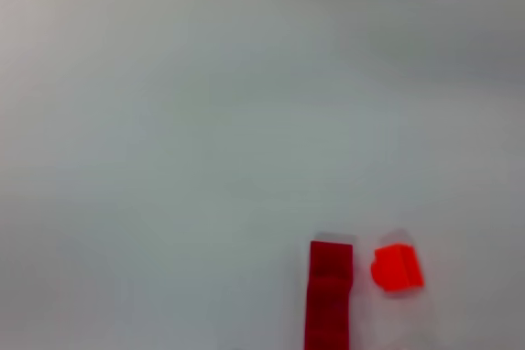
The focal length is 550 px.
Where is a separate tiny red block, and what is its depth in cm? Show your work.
Pixel: (395, 268)
Edges: (371, 271), (418, 264)
Size in the image = √((418 − 371)² + (271 − 264)²) = 48 px
Real size ≈ 1.7 cm
Distance from the camera = focal length × real size / size in the image = 550 × 1.7 / 48 = 19.5 cm
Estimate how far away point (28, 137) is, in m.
0.226
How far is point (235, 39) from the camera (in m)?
0.231
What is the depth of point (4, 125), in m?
0.228
